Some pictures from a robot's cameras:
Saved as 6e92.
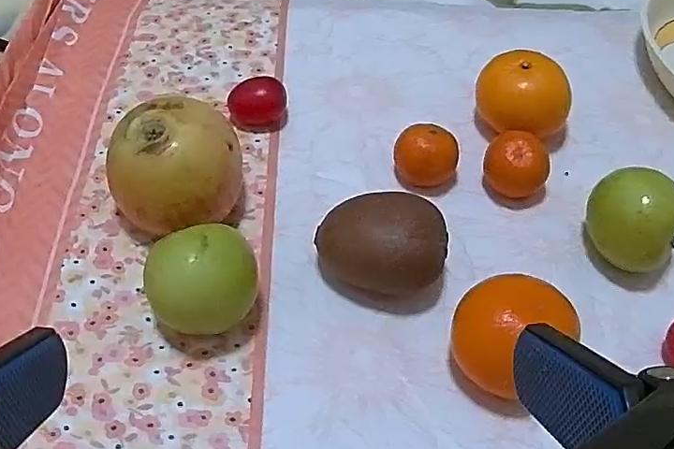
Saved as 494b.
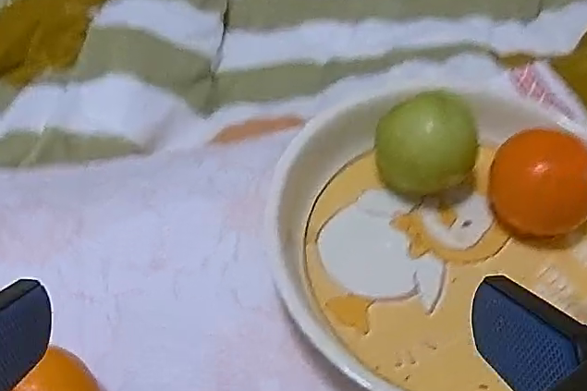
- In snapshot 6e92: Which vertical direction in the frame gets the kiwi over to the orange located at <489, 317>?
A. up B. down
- B.
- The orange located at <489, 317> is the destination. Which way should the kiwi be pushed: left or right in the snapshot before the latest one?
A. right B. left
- A.
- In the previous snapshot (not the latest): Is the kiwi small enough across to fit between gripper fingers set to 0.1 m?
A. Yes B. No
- A.
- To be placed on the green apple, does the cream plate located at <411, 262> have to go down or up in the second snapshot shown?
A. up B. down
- A.
